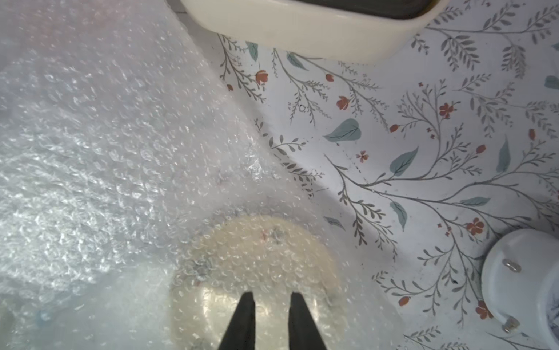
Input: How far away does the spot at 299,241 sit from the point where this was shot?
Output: 232mm
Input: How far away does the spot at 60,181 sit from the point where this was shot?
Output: 174mm
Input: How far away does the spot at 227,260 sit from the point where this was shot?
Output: 228mm
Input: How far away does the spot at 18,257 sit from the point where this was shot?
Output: 172mm
